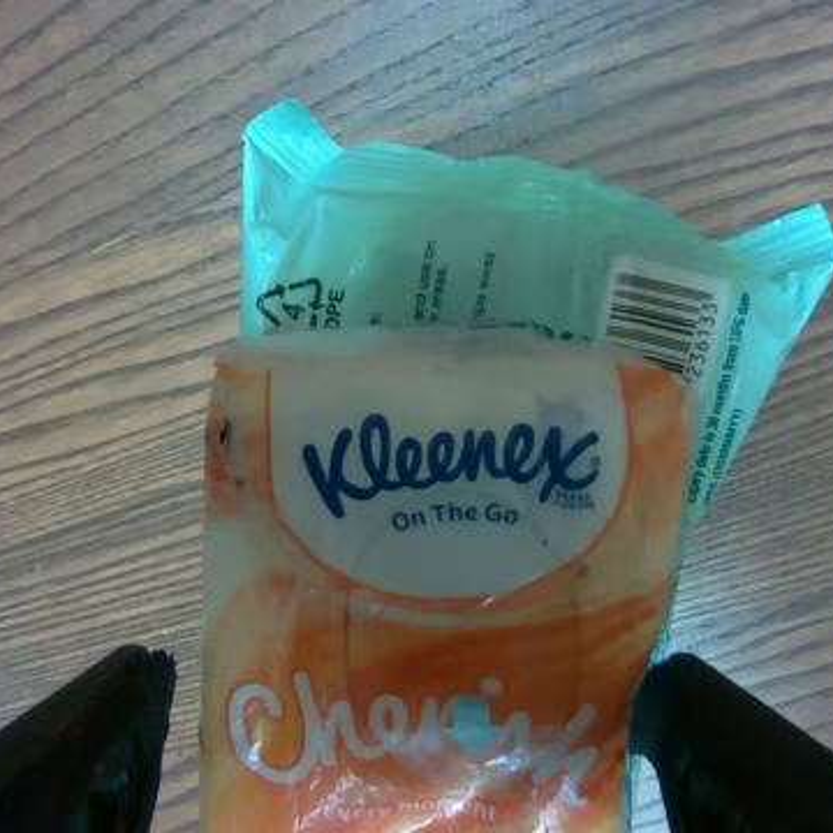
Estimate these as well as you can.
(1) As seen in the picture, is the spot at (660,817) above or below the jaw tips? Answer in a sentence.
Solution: The spot at (660,817) appears below the jaw tips in the picture.
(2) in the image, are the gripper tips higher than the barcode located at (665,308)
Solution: No.
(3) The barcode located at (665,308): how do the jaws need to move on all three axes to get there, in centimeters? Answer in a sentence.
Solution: Shift 3.3 centimeters right, 4.3 centimeters up and 2.3 centimeters forward.
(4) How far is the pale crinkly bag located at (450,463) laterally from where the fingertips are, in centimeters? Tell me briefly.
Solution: Roughly 0.4 centimeters right.
